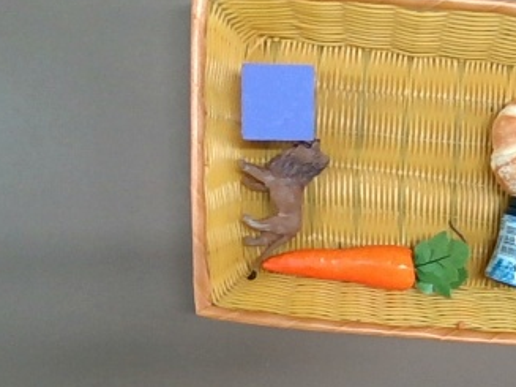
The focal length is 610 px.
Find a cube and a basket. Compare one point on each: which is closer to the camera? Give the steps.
Cube: pixel (276, 92), depth ≈ 49.7 cm
Basket: pixel (417, 68), depth ≈ 55.8 cm
Comparison: 49.7 < 55.8
Closer: cube
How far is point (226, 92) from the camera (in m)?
0.527
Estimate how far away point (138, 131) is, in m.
0.569
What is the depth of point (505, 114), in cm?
53.9
